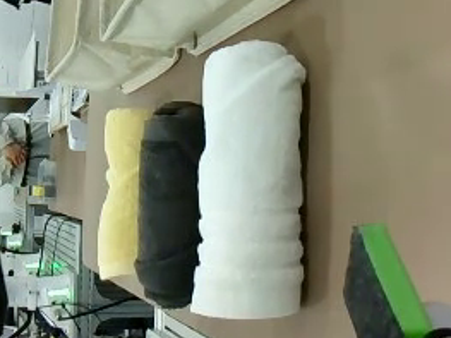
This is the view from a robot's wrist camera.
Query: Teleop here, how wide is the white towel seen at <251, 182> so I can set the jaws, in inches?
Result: About 3.1 in.
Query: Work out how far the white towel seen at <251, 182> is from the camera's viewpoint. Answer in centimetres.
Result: About 44.4 cm.
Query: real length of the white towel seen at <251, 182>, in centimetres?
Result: About 20.4 cm.
